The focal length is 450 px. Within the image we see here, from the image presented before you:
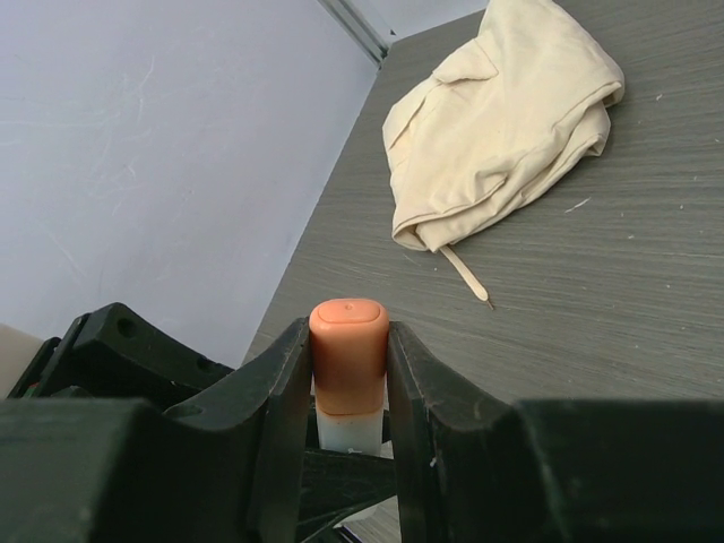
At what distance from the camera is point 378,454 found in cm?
16.5

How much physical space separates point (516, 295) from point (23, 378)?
38.3 cm

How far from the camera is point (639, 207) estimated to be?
38.1 cm

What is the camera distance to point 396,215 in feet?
1.648

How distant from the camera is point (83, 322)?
16.0 centimetres

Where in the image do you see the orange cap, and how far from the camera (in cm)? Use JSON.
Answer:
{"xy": [348, 322], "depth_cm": 12.8}

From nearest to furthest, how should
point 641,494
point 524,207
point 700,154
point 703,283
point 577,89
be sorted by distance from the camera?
point 641,494 → point 703,283 → point 700,154 → point 577,89 → point 524,207

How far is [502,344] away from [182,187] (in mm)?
509

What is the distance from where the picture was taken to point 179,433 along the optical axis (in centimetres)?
4.2

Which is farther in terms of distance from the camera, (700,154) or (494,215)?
(494,215)

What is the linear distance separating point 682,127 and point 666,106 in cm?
3.1

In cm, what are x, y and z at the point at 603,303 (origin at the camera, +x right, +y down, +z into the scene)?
(20.6, 2.3, 36.8)

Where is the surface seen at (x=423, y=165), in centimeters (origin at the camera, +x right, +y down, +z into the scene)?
(7.9, -12.9, 51.6)

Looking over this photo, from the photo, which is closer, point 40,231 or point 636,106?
point 636,106

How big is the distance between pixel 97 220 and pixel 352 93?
49.9 cm

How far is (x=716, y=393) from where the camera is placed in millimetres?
295

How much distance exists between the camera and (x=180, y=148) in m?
0.654

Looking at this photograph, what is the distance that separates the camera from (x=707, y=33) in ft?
1.333
